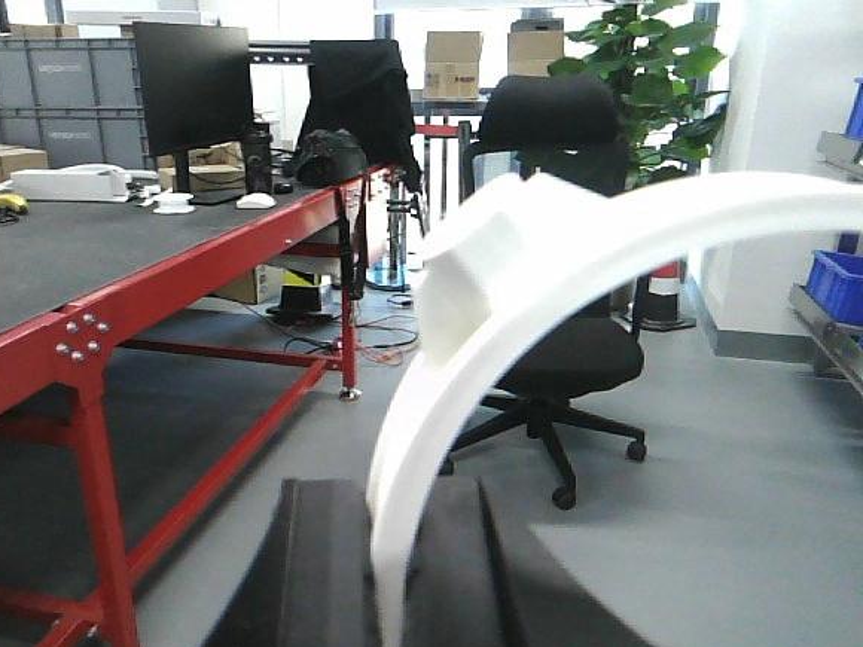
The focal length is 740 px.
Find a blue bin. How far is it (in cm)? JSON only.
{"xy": [835, 283], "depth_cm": 224.1}
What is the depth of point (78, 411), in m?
1.233
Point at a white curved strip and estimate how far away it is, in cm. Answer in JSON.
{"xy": [533, 249], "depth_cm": 9.2}
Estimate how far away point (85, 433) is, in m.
1.247
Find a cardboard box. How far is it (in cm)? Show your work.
Pixel: (451, 78)
Endpoints: (426, 65), (478, 65)
Size in pixels = 478 - 426 = 52 px
Actual size ~ 23.4 cm
Depth = focal length * actual size / size in pixels = 740 * 23.4 / 52 = 333.0 cm
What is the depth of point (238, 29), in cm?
210.0
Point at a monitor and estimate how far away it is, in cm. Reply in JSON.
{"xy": [194, 66], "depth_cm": 192.1}
